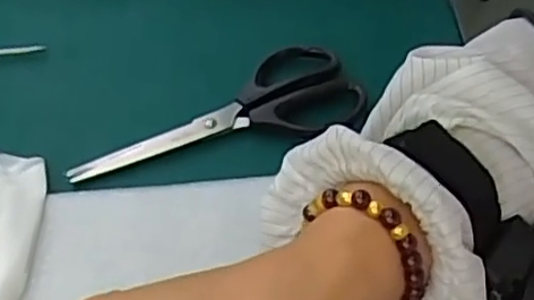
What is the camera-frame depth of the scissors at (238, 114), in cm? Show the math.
Edge pixels: (66, 173), (364, 112)
Physical span across the line of sight: about 17.3 cm
Span in pixels = sqrt((364 - 66)^2 + (173 - 112)^2) = 304 px
Focal length: about 710 px
Distance = focal length * physical span / span in pixels = 710 * 17.3 / 304 = 40.4 cm
